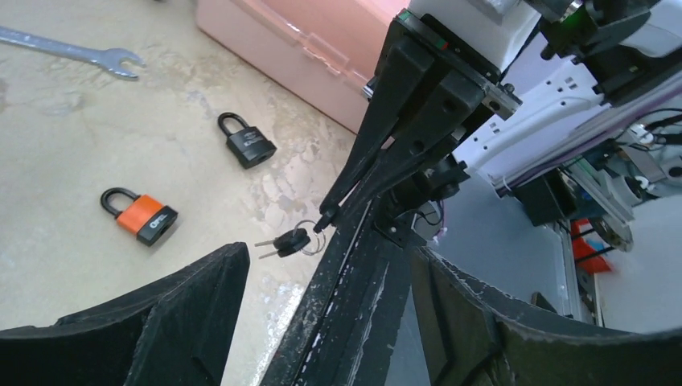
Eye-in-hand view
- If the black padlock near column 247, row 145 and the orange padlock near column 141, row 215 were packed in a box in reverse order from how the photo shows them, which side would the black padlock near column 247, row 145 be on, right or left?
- Left.
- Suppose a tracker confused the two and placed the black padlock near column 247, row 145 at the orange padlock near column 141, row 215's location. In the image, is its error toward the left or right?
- Left.
